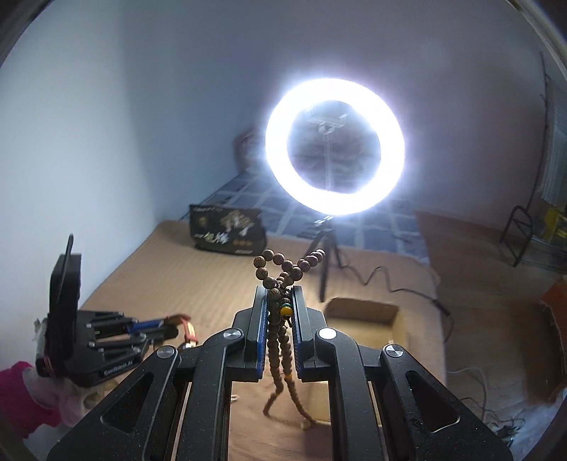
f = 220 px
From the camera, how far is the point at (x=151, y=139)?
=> About 657 mm
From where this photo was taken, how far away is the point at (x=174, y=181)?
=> About 836 mm
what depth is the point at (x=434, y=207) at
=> About 1462 mm
